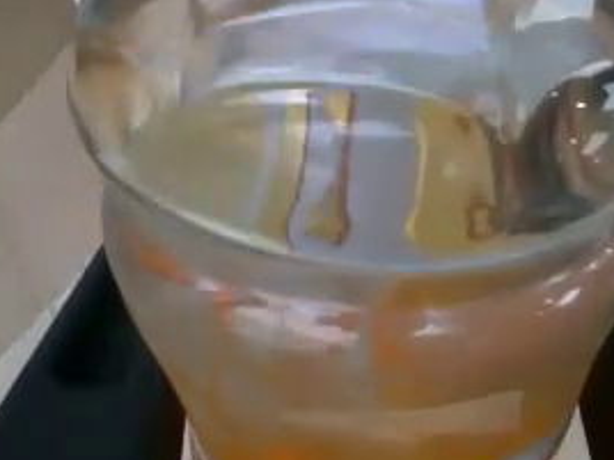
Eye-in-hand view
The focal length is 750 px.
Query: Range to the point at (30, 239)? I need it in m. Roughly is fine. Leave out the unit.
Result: 1.4
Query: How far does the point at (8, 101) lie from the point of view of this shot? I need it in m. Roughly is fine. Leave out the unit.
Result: 1.3
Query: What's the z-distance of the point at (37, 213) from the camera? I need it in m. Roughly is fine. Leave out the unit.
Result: 1.4
